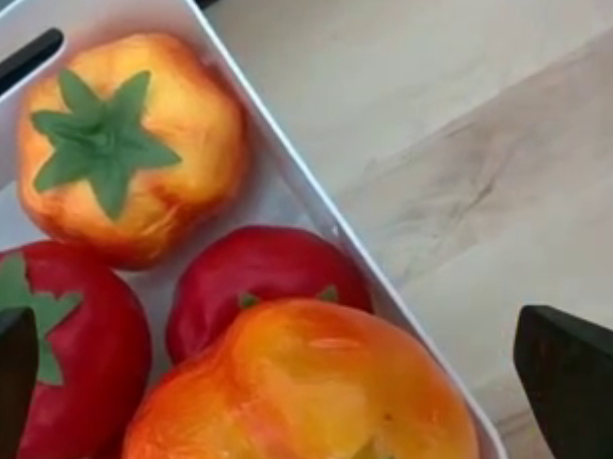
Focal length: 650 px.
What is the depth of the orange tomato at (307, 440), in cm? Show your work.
Real size ≈ 7.6 cm
Edges: (126, 440), (476, 440)
Size in pixels = 476 - 126 = 350 px
Distance = focal length * real size / size in pixels = 650 * 7.6 / 350 = 14.1 cm
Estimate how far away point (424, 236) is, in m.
0.240
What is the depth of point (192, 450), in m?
0.133
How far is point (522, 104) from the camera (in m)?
0.237
